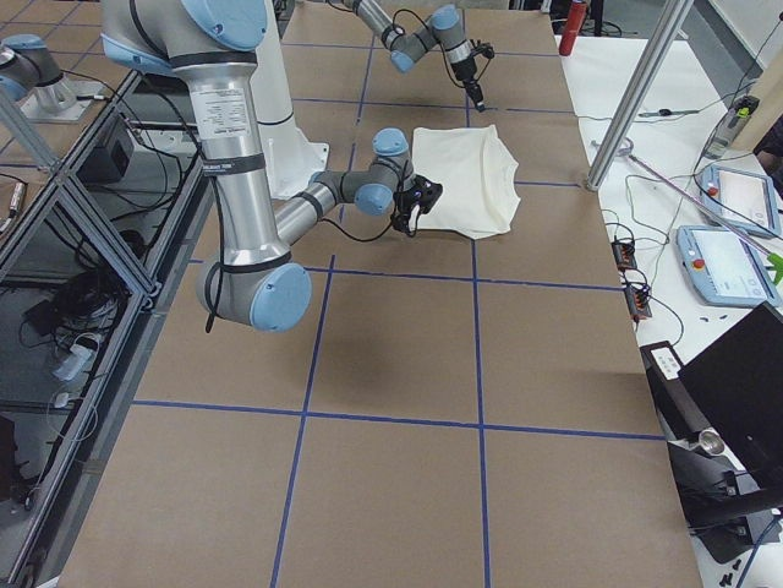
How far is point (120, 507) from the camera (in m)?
0.913
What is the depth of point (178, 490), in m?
0.932
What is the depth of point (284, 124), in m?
1.285
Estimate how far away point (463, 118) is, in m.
1.667
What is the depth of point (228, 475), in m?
0.949
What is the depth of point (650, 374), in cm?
110.8
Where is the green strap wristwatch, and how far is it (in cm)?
(661, 112), 186.5 cm
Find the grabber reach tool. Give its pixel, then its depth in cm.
(627, 150), 169.1 cm
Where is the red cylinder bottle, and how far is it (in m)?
(575, 20), 1.989 m
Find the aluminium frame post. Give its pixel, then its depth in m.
(671, 21), 1.013 m
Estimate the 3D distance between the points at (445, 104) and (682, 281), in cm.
101.2
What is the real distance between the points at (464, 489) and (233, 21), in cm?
90.7
